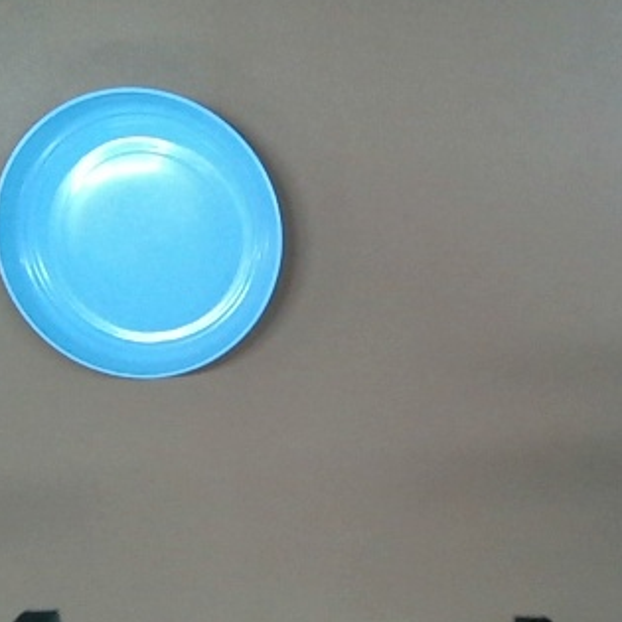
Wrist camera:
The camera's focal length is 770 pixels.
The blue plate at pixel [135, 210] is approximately 7.8 in in width.
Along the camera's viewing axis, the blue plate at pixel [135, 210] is 21.1 in out.
